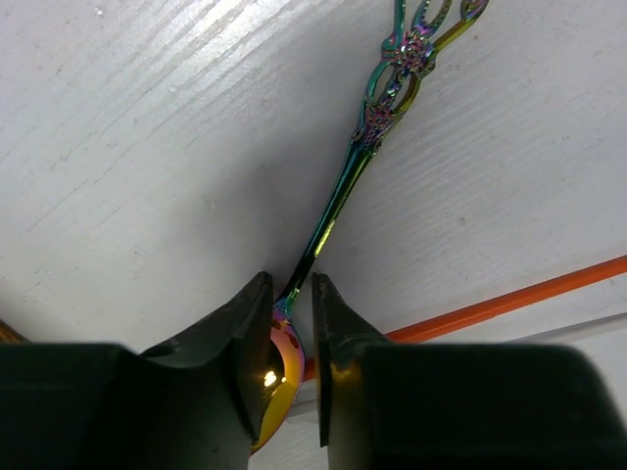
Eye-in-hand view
### Give me the depth of the spot at x=252, y=331. I need it in m. Digits only.
0.109

### Give me the depth of the spot at x=517, y=161. I need it in m. Digits only.
0.128

### Give me the depth of the gold bowl at x=277, y=373. I need it in m. Digits only.
0.149

### Give me the depth of the rainbow-tinted spoon at x=343, y=187. I need it in m. Digits only.
0.130

### Give me the depth of the spot at x=87, y=114. I need it in m. Digits only.
0.121

### Give me the depth of the spot at x=73, y=70. I need it in m. Digits only.
0.115

### What's the depth of the spot at x=507, y=191 in this frame? I need it in m. Digits only.
0.133

